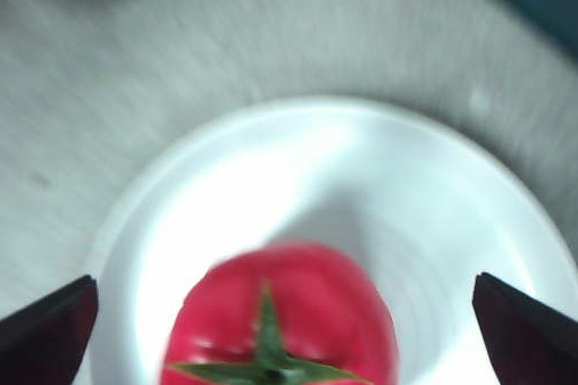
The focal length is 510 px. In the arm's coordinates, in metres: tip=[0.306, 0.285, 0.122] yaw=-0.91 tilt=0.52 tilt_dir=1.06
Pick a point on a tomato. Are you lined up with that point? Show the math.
Tomato: at (279, 345)
Spot straight below the gripper: (307, 279)
Offset right in the image ≈ -0.006 m
Offset up in the image ≈ -0.018 m
Image right, in the arm's axes = (cos(yaw), sin(yaw)) = (cos(-0.91), sin(-0.91)) = (0.614, -0.790)
Image up, in the arm's axes = (-sin(yaw), cos(yaw)) = (0.790, 0.614)
Move = offset right × image right + offset up × image up = -0.006 × (0.614, -0.790) + (-0.018) × (0.790, 0.614) = (-0.018, -0.006) m
Goal = tip + move = (0.306, 0.285) + (-0.018, -0.006) = (0.288, 0.279) m
Length of the move = √((-0.018)² + (-0.006)²) = 0.019 m
Lined up (within 0.02 m)? 0.019 < 0.02, so yes
